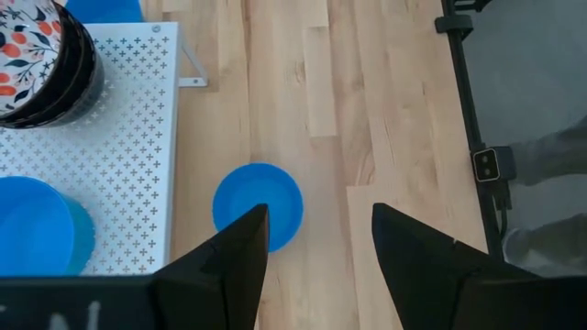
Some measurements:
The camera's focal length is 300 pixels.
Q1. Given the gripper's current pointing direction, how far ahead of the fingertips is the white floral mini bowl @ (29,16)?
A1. 20.9 centimetres

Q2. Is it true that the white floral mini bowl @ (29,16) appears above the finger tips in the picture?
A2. yes

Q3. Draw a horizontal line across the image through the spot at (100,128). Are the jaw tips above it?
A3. no

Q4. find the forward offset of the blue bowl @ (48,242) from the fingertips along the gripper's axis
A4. 15.5 centimetres

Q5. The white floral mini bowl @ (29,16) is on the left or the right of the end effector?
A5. left

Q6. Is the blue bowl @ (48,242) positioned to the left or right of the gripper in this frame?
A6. left

